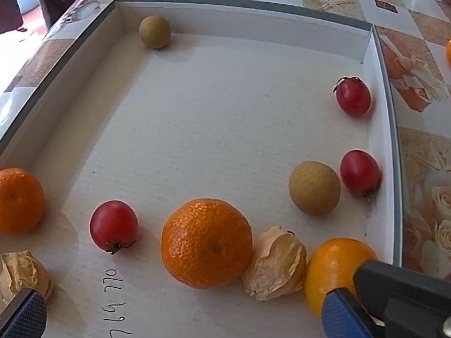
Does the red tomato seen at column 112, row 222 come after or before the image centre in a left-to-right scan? Before.
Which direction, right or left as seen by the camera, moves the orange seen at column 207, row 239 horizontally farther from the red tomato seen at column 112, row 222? Right.
